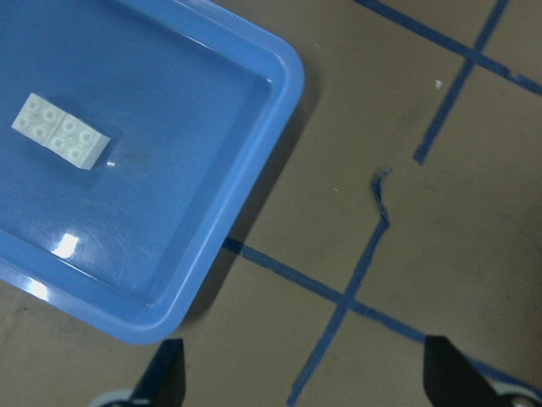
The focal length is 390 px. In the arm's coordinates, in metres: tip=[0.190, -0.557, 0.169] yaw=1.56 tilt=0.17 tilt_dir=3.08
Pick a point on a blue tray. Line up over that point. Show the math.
Blue tray: at (192, 89)
Going straight down, the gripper lands at: (286, 287)
Error right in the picture ≈ -0.078 m
Error up in the picture ≈ 0.170 m
Picture right, in the arm's axes = (cos(yaw), sin(yaw)) = (cos(1.56), sin(1.56)) = (0.011, 1.000)
Picture up, in the arm's axes = (-sin(yaw), cos(yaw)) = (-1.000, 0.011)
Move = error right × picture right + error up × picture up = -0.078 × (0.011, 1.000) + 0.170 × (-1.000, 0.011) = (-0.171, -0.076) m
New position = tip + move = (0.190, -0.557) + (-0.171, -0.076) = (0.019, -0.633) m
Length of the move = √((-0.171)² + (-0.076)²) = 0.187 m
Lined up to begin with (within 0.02 m)? 0.187 ≥ 0.02, so no
